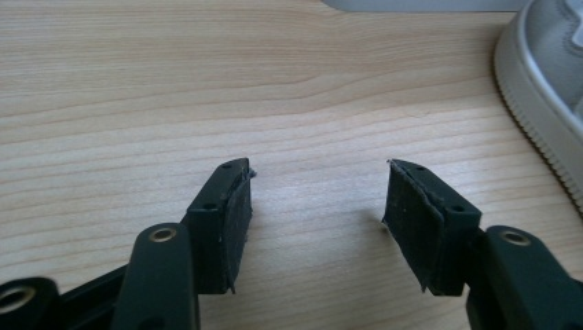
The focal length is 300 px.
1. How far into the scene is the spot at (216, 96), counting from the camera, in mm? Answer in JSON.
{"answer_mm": 137}
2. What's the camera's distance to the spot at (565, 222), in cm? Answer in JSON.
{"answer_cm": 11.4}
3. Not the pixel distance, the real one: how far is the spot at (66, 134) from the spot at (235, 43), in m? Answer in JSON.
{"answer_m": 0.089}
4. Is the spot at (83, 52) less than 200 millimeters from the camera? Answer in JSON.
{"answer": true}
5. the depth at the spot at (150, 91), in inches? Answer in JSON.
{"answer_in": 5.4}
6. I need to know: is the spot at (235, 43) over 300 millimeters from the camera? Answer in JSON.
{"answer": false}
